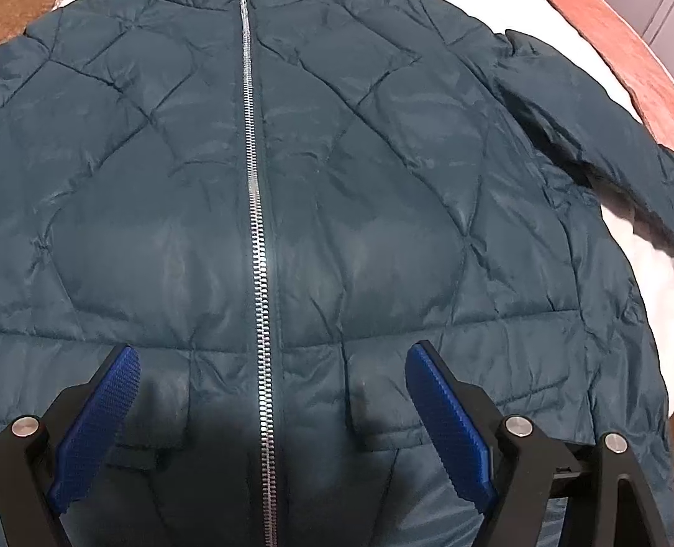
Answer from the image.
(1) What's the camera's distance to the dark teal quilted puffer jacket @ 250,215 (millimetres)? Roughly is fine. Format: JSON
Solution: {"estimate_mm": 182}
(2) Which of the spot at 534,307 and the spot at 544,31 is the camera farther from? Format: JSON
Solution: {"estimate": "spot at 544,31"}
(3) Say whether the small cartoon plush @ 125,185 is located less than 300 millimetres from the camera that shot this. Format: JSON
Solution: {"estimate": null}
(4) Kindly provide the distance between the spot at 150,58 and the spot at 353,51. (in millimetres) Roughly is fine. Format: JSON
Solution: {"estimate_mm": 151}
